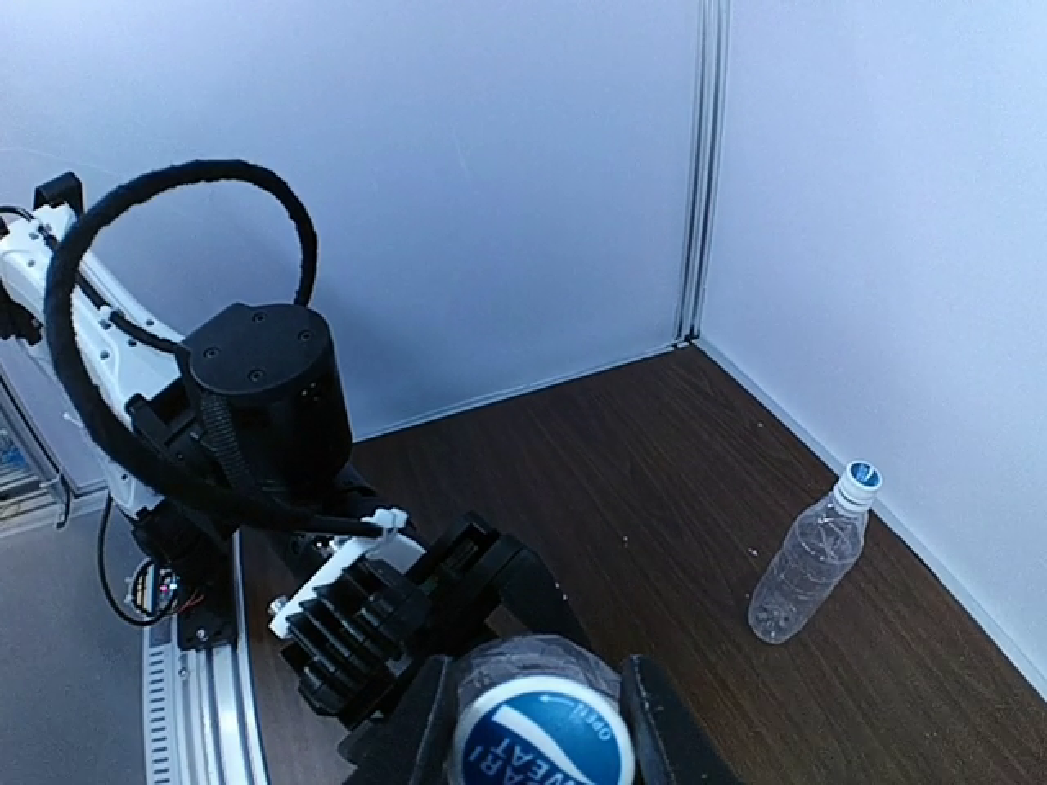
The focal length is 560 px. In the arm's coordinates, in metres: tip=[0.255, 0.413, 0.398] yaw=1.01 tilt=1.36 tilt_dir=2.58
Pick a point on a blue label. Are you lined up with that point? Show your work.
Blue label: at (540, 736)
Where the gripper would land if it went straight down: (540, 686)
Error right in the image ≈ 0.000 m
Error up in the image ≈ -0.014 m
Image right, in the arm's axes = (cos(yaw), sin(yaw)) = (cos(1.01), sin(1.01)) = (0.532, 0.847)
Image up, in the arm's axes = (-sin(yaw), cos(yaw)) = (-0.847, 0.532)
Move = error right · image right + error up · image up = 0.000 · (0.532, 0.847) + (-0.014) · (-0.847, 0.532) = (0.012, -0.007) m
New position = tip + move = (0.255, 0.413) + (0.012, -0.007) = (0.267, 0.406) m
Distance to move = √(0.012² + (-0.007)²) = 0.014 m
Lined up (within 0.02 m)? 0.014 < 0.02, so yes
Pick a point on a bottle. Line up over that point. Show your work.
Bottle: at (823, 543)
Where the gripper would land if it went straight down: (540, 686)
Error right in the image ≈ 0.211 m
Error up in the image ≈ 0.186 m
Image right, in the arm's axes = (cos(yaw), sin(yaw)) = (cos(1.01), sin(1.01)) = (0.532, 0.847)
Image up, in the arm's axes = (-sin(yaw), cos(yaw)) = (-0.847, 0.532)
Move = error right · image right + error up · image up = 0.211 · (0.532, 0.847) + 0.186 · (-0.847, 0.532) = (-0.045, 0.278) m
New position = tip + move = (0.255, 0.413) + (-0.045, 0.278) = (0.210, 0.691) m
Distance to move = √((-0.045)² + 0.278²) = 0.282 m
Lined up to begin with (within 0.02 m)? 0.282 ≥ 0.02, so no
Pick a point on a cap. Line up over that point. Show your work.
Cap: at (856, 489)
Where the gripper would land if it went straight down: (540, 686)
Error right in the image ≈ 0.222 m
Error up in the image ≈ 0.192 m
Image right, in the arm's axes = (cos(yaw), sin(yaw)) = (cos(1.01), sin(1.01)) = (0.532, 0.847)
Image up, in the arm's axes = (-sin(yaw), cos(yaw)) = (-0.847, 0.532)
Move = error right · image right + error up · image up = 0.222 · (0.532, 0.847) + 0.192 · (-0.847, 0.532) = (-0.045, 0.290) m
New position = tip + move = (0.255, 0.413) + (-0.045, 0.290) = (0.210, 0.703) m
Distance to move = √((-0.045)² + 0.290²) = 0.293 m
Lined up to begin with (within 0.02 m)? 0.293 ≥ 0.02, so no
